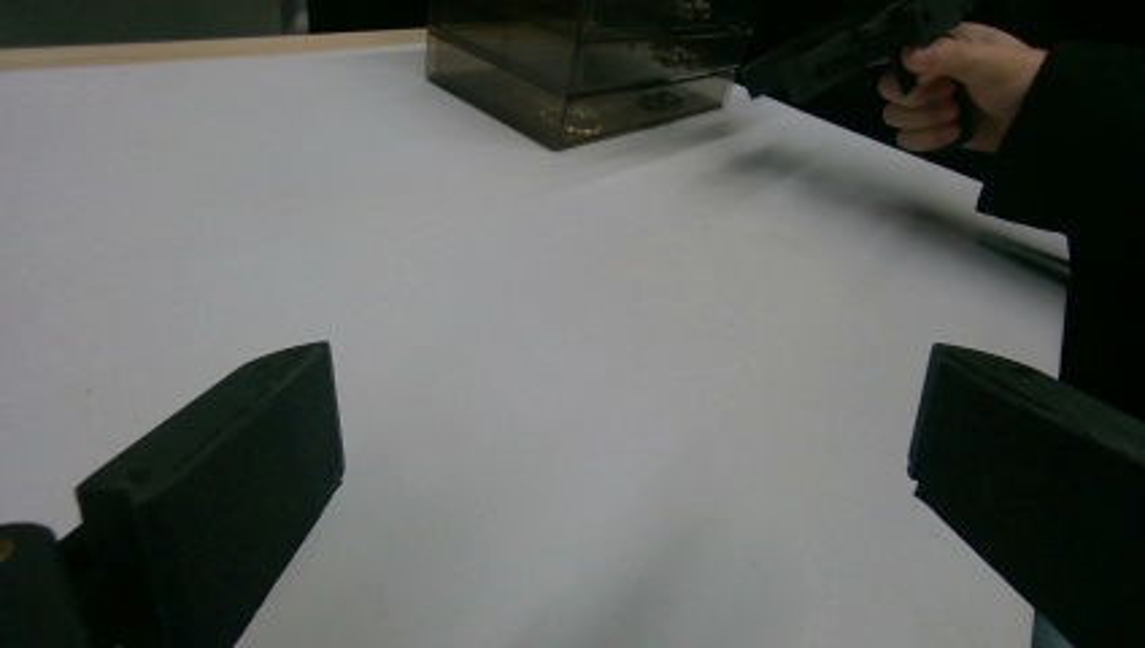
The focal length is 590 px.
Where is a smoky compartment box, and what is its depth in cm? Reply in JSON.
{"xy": [565, 120], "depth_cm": 36.4}
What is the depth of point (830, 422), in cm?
23.7
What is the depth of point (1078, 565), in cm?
6.8
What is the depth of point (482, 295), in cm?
24.9
